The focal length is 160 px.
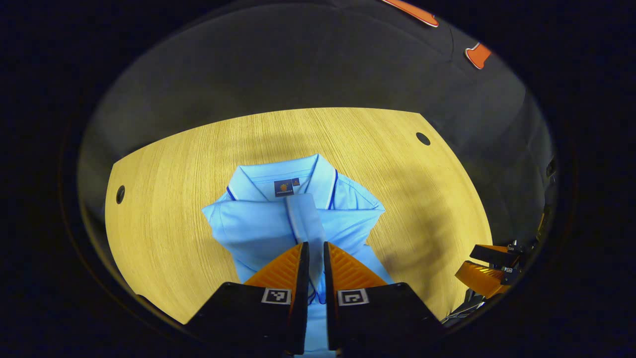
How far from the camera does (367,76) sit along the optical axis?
0.864 ft

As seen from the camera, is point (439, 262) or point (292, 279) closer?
point (292, 279)

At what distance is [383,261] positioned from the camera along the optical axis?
0.659 feet

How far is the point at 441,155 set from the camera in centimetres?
35.1

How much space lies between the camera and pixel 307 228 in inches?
6.60

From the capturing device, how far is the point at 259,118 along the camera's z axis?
1.024ft

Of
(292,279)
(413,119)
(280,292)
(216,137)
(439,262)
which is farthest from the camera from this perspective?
(413,119)

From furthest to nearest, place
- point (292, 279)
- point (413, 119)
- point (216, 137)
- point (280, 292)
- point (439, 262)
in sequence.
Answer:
point (413, 119)
point (216, 137)
point (439, 262)
point (292, 279)
point (280, 292)

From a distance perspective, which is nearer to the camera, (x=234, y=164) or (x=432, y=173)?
(x=234, y=164)

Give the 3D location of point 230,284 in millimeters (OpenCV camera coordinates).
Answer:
(-51, 67, 63)

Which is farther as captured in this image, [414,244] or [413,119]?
[413,119]

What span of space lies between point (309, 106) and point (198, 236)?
369 mm

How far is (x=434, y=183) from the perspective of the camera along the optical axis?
29.5cm

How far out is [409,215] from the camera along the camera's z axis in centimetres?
24.9

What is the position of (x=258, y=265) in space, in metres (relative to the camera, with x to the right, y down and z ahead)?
(-0.072, 0.113, 0.158)

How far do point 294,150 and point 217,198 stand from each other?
0.167 meters

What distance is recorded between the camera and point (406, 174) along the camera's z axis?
29.1cm

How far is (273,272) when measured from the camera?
0.091 meters

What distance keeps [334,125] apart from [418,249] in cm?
33.6

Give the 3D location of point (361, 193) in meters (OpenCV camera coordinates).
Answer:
(0.066, 0.018, 0.233)

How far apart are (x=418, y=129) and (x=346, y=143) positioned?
27.3 centimetres

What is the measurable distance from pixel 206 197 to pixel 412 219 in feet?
1.175

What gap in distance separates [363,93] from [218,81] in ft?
1.054
